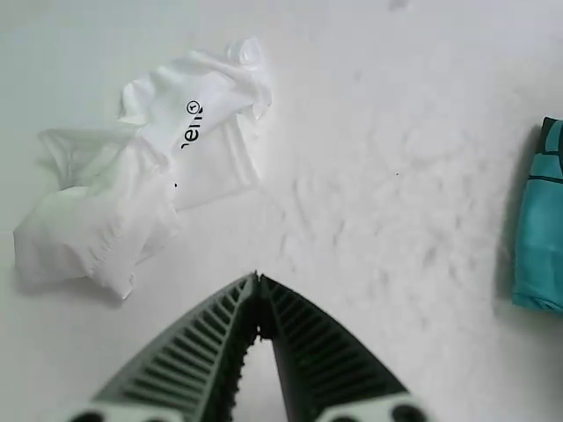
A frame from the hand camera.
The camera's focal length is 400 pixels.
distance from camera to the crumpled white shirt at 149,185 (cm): 31.8
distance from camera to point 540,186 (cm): 28.0
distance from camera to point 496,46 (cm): 33.4
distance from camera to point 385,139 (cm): 32.6
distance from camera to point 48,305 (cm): 33.2
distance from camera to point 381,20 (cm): 36.0
